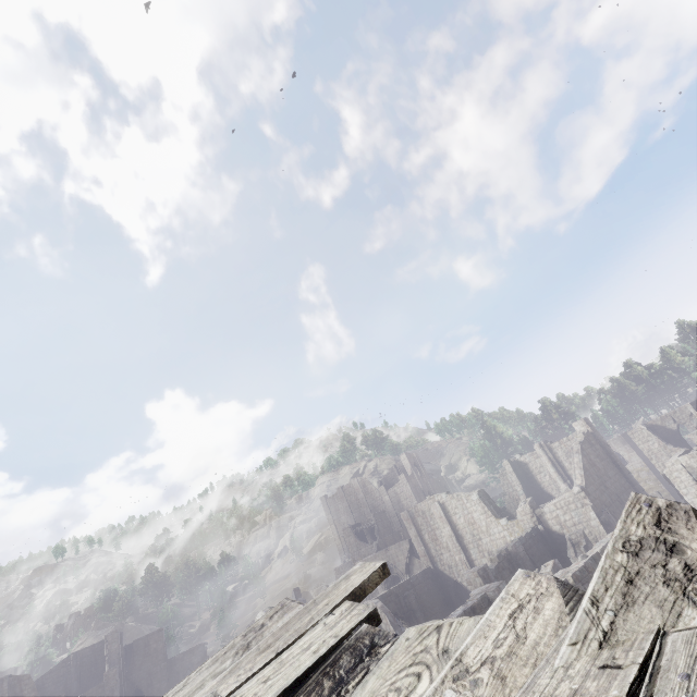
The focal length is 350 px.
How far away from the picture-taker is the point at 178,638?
77.2 meters

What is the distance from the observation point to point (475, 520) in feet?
113

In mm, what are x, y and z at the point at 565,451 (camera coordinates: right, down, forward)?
(22911, 10853, 36750)

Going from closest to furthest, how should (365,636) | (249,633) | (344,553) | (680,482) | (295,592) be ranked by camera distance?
(365,636)
(249,633)
(680,482)
(295,592)
(344,553)

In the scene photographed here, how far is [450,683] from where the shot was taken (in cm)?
202

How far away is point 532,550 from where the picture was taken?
2752 centimetres

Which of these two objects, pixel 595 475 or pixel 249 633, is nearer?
pixel 249 633

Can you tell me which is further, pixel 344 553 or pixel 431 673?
pixel 344 553

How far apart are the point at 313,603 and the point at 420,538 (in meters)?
41.2

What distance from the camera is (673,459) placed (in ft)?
84.4

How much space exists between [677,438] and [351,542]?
47301mm

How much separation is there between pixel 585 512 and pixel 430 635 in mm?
31764

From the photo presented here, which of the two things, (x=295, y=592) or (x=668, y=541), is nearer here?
(x=668, y=541)

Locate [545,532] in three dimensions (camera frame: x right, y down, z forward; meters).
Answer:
(16.49, 15.39, 29.23)

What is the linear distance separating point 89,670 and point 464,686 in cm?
7317

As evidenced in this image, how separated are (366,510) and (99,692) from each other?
4371 cm

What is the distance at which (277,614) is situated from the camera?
13.5 feet

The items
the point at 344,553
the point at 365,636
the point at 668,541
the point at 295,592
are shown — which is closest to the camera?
the point at 668,541

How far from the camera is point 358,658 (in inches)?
107

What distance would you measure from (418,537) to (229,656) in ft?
136

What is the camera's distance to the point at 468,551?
35.1 m

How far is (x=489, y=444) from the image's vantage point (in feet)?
240

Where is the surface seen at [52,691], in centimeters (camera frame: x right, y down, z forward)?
(-3927, 4549, 4628)
